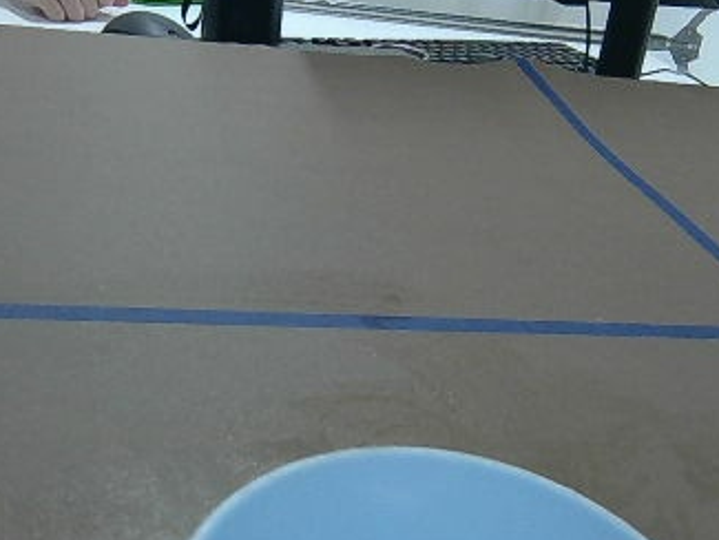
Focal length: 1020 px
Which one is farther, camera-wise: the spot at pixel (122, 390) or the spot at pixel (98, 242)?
That would be the spot at pixel (98, 242).

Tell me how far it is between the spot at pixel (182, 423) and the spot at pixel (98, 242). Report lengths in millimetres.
It comes to 132 millimetres.

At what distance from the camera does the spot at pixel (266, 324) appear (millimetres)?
The spot at pixel (266, 324) sits about 381 millimetres away.

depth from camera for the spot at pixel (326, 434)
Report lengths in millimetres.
323 millimetres.

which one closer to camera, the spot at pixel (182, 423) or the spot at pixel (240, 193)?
The spot at pixel (182, 423) sits closer.

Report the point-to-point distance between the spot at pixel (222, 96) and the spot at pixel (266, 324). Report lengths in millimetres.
Roughly 274 millimetres.

